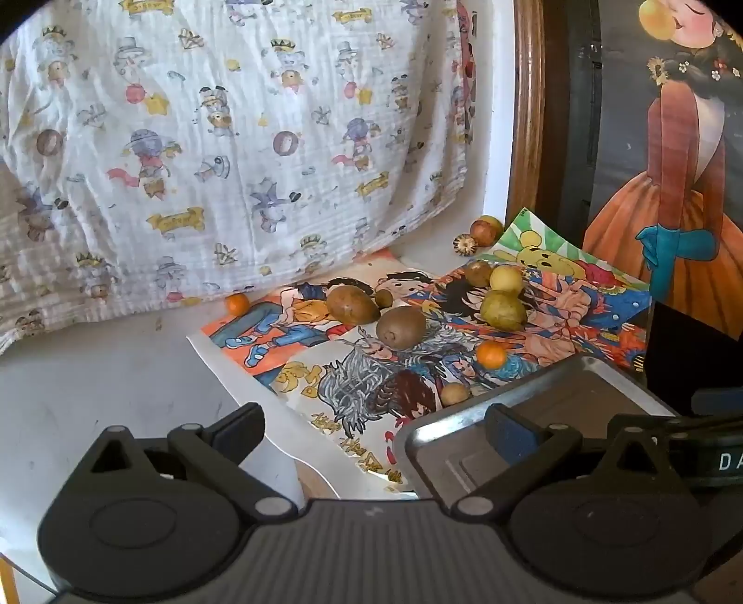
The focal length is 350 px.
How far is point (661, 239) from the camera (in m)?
0.674
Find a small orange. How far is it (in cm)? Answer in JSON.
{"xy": [491, 355], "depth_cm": 37.9}
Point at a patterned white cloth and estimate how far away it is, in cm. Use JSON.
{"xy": [189, 152], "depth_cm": 32.4}
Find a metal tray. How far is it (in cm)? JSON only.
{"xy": [445, 456], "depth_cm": 28.3}
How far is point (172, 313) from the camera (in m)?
0.411
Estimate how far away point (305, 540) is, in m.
0.051
